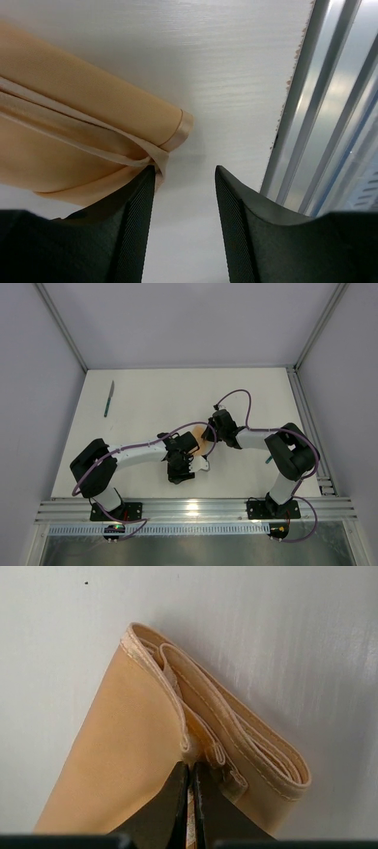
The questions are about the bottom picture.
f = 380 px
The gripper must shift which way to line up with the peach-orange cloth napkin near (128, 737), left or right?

Confirmed: left.

